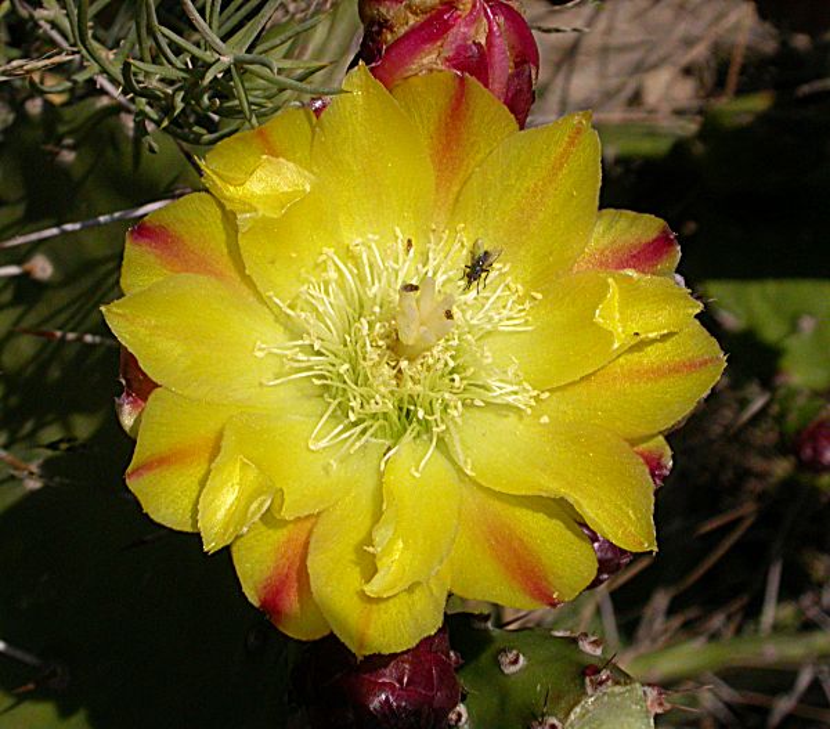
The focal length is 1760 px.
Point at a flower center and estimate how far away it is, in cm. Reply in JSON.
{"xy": [404, 342], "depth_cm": 20.4}
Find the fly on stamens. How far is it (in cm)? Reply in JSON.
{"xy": [479, 266], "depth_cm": 20.1}
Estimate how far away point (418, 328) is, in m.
0.203
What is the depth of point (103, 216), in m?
0.216
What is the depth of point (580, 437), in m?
0.193
